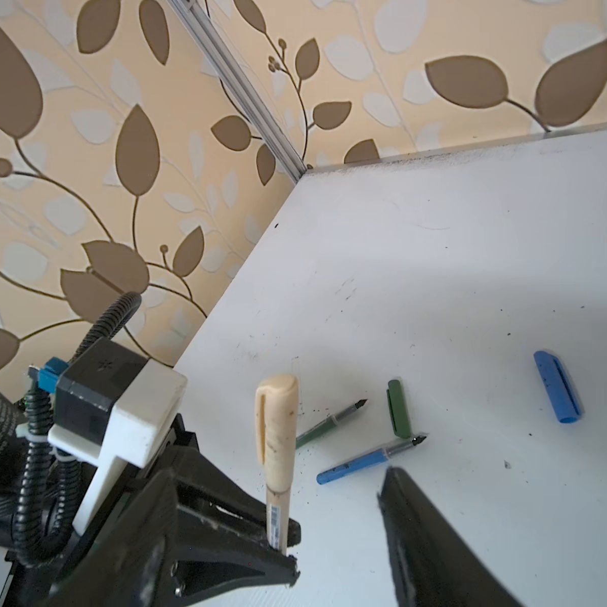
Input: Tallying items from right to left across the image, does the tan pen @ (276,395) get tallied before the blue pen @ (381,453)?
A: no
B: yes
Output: A: no
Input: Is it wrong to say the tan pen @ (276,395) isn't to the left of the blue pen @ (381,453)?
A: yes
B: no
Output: A: yes
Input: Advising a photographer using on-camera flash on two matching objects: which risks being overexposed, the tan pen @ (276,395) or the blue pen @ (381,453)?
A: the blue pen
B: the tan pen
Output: B: the tan pen
